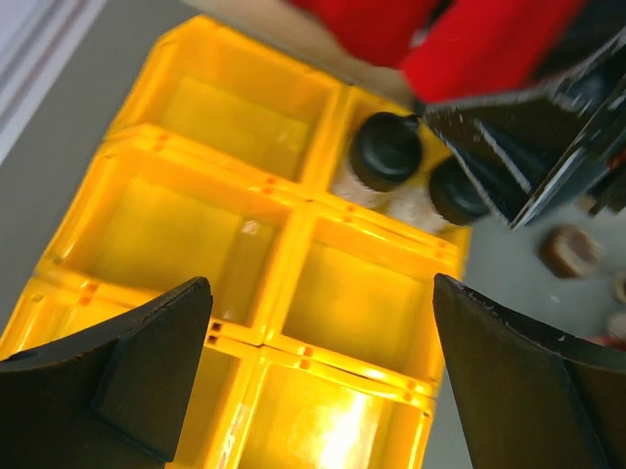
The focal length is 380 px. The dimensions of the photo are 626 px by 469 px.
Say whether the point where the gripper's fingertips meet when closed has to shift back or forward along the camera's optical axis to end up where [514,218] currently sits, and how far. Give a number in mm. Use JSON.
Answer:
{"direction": "forward", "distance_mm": 24}

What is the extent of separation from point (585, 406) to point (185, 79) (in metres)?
0.414

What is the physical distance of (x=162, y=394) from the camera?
0.105 metres

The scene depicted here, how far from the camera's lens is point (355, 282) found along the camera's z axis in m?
0.387

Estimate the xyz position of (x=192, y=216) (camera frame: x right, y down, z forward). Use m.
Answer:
(-0.118, -0.018, 0.359)

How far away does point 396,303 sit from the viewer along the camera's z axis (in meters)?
0.394

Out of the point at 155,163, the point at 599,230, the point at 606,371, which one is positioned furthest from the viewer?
the point at 599,230

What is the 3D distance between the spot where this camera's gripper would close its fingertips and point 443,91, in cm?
14.6

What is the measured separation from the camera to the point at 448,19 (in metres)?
0.205

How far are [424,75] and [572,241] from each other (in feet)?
1.086

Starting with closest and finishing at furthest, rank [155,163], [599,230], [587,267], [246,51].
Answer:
[155,163]
[246,51]
[587,267]
[599,230]

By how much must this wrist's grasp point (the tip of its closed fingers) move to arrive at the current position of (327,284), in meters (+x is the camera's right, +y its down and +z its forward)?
(0.008, 0.030, 0.230)

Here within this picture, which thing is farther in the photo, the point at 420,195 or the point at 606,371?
the point at 420,195

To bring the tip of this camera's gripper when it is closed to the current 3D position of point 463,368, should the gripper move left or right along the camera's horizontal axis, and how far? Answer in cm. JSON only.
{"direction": "right", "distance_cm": 4.3}

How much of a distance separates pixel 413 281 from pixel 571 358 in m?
0.338

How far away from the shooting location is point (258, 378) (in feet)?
0.897

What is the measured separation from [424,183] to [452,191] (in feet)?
0.113

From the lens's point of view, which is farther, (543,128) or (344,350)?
(344,350)

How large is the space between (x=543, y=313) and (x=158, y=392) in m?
0.463

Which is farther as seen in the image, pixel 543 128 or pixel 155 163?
pixel 155 163

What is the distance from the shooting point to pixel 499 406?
0.304 feet

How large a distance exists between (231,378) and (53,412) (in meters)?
0.230

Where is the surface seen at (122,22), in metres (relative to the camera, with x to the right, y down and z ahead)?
(-0.199, -0.216, 0.385)

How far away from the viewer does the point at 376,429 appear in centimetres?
36.2

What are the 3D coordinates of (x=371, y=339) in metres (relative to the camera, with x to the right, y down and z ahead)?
(0.053, 0.104, 0.379)

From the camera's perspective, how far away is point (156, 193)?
0.354 m

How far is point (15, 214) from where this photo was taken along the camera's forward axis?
1.065 feet
